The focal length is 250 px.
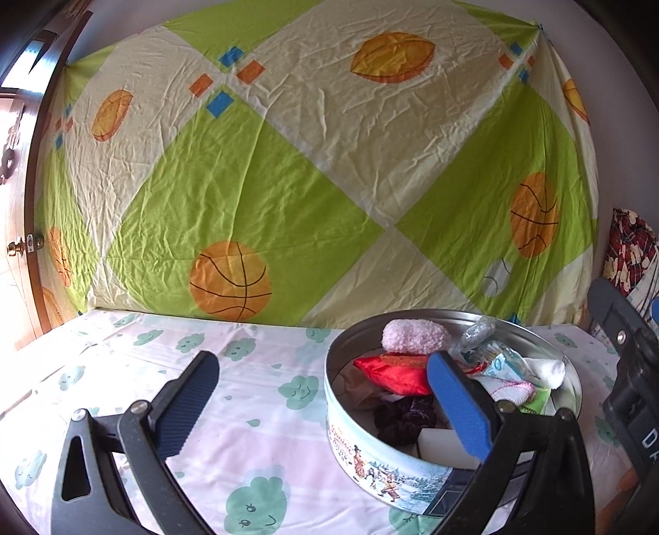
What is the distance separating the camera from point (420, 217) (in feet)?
1.155

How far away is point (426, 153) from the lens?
312 mm

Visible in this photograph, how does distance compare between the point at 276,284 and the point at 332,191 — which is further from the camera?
the point at 276,284

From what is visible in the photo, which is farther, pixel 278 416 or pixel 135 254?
pixel 135 254

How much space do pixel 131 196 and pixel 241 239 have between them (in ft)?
0.818

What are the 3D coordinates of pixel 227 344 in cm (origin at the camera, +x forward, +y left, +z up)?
(36.7, 14.7, -9.9)

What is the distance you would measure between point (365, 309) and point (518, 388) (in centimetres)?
27.6

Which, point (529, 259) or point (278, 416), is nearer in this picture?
point (278, 416)

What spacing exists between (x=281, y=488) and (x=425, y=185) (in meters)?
0.395

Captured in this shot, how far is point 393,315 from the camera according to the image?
0.319m

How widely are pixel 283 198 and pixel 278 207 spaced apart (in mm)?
15

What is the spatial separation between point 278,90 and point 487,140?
1.111 ft

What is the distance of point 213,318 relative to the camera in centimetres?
42.9

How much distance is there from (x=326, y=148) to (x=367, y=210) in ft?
0.349

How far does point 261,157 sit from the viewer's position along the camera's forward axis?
1.062 feet

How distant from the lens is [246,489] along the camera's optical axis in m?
0.137

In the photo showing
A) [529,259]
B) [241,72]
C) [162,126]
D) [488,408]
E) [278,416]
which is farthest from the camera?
[529,259]

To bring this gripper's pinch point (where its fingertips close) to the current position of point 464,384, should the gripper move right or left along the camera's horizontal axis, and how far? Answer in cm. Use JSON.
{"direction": "right", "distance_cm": 5.3}

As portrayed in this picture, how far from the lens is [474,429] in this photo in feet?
0.201

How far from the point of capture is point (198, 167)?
1.083 ft

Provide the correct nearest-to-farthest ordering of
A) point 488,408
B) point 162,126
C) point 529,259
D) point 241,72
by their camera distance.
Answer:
point 488,408 < point 241,72 < point 162,126 < point 529,259

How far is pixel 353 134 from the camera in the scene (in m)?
0.309

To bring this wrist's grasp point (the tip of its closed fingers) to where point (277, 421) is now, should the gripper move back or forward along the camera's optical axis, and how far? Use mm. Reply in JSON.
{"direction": "forward", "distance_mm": 89}

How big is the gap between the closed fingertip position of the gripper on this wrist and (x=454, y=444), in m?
0.130

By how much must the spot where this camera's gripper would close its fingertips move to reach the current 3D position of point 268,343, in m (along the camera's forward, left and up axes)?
(0.247, 0.083, -0.062)

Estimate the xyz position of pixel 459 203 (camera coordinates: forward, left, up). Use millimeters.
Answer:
(346, -221, 125)

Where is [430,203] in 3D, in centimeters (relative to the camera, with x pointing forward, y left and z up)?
(34.2, -16.3, 11.7)
